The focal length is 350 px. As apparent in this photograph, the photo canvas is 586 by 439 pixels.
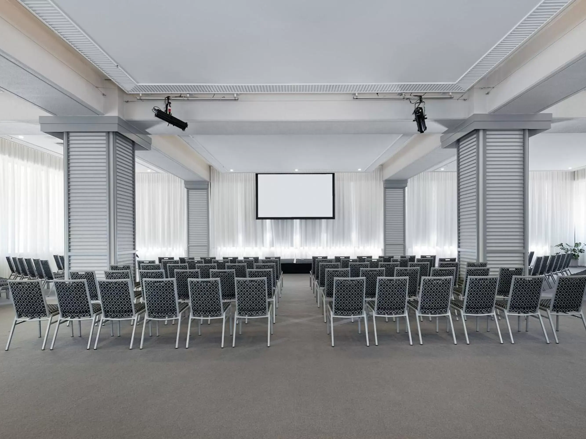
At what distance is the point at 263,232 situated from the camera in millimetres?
15481

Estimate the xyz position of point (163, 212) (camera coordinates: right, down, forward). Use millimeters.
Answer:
(-5853, -334, 15907)

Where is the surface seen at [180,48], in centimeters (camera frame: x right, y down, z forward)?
(-156, -236, 485)

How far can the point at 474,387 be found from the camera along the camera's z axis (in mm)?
3336

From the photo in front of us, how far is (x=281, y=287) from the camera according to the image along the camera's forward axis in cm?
926

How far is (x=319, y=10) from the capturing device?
13.1 ft

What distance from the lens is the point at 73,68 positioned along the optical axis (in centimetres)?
573

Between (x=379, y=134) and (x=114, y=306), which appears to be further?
(x=379, y=134)

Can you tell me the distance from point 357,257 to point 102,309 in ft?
21.2

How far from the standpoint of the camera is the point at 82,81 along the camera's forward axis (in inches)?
237

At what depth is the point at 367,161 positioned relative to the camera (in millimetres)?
12034

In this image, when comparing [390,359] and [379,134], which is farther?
[379,134]

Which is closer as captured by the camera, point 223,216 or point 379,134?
point 379,134

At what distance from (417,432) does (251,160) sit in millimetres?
10261

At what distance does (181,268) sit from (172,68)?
380 centimetres

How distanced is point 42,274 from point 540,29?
36.6ft

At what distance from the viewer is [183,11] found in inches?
157

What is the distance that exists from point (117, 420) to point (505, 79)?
7.28 meters

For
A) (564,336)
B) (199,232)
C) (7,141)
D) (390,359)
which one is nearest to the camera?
(390,359)

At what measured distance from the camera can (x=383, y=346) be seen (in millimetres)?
4589

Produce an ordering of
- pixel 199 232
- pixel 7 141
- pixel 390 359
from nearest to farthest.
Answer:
pixel 390 359 < pixel 7 141 < pixel 199 232

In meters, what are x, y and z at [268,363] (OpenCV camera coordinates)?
(-0.28, 1.66, 4.02)

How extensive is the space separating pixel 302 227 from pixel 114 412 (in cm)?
1266
